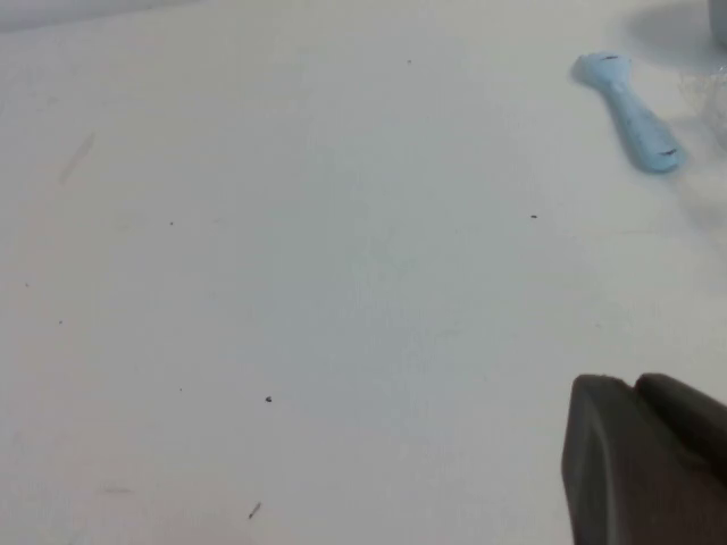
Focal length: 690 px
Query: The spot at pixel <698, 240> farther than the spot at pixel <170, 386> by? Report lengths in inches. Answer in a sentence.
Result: Subtracting the depth of the spot at pixel <170, 386> from that of the spot at pixel <698, 240> gives 1.7 inches.
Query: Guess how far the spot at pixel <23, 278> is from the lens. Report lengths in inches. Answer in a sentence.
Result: The spot at pixel <23, 278> sits 13.1 inches from the camera.
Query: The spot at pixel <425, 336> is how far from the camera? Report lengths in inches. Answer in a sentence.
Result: By my estimate, the spot at pixel <425, 336> is 11.1 inches from the camera.
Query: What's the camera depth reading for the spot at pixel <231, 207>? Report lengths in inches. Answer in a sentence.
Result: The distance from the camera to the spot at pixel <231, 207> is 14.5 inches.
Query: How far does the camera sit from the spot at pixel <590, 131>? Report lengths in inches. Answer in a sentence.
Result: From the viewpoint of this photo, the spot at pixel <590, 131> is 15.9 inches away.
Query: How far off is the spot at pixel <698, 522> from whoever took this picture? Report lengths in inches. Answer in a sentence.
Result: The depth of the spot at pixel <698, 522> is 2.7 inches.
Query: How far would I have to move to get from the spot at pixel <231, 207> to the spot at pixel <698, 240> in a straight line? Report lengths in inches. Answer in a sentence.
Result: The spot at pixel <698, 240> lies at a distance from the spot at pixel <231, 207> of about 9.0 inches.
